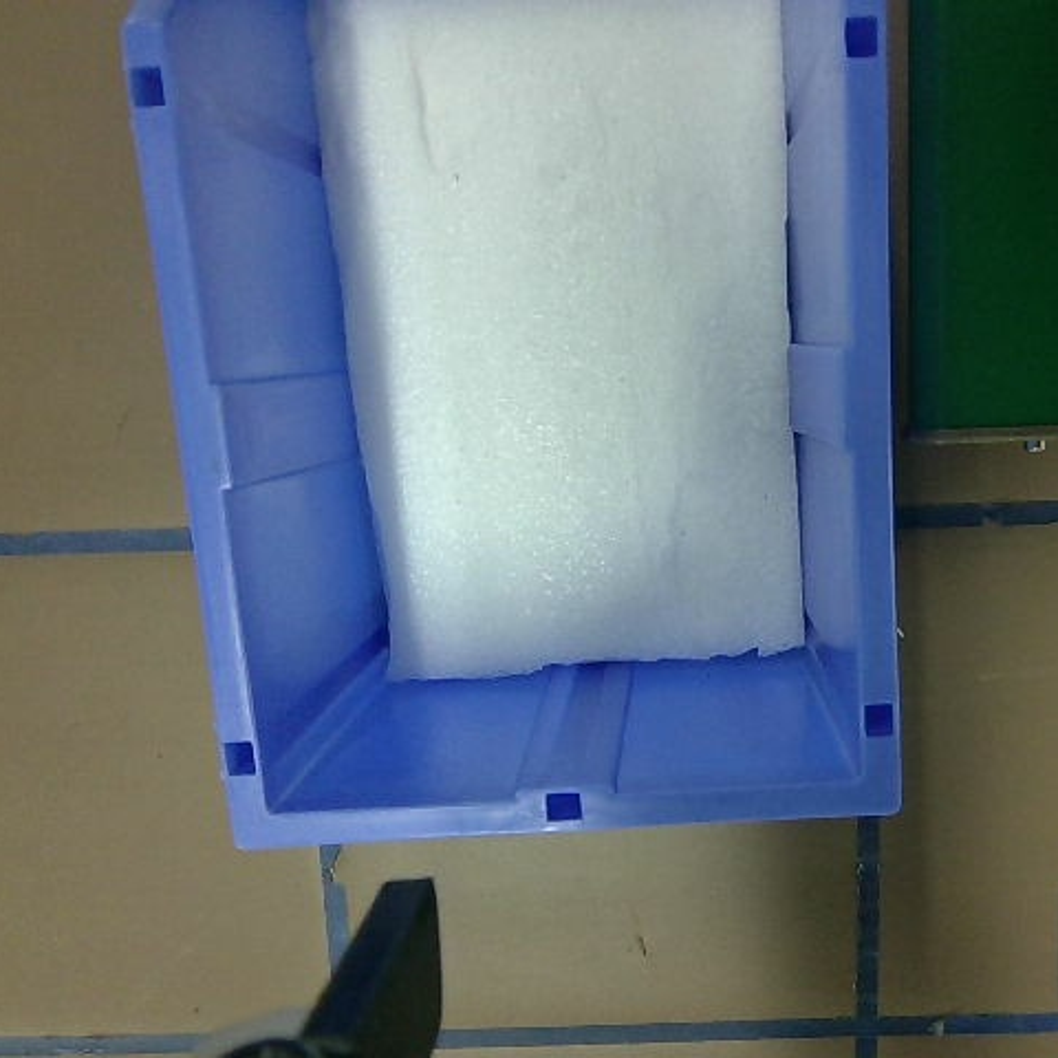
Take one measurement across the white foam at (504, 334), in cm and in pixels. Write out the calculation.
True size ≈ 16.7 cm
Edge pixels: (349, 340), (787, 324)
Size in pixels = √((787 − 349)² + (340 − 324)²) = 438 px
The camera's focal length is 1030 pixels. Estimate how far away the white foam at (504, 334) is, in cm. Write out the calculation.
Depth = focal length × true size ÷ size in pixels = 1030 × 16.7 ÷ 438 = 39.3 cm
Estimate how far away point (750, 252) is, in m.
0.39
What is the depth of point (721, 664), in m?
0.41
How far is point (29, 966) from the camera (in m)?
0.48
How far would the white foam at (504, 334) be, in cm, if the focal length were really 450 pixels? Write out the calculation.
Depth = focal length × true size ÷ size in pixels = 450 × 16.7 ÷ 438 = 17.2 cm
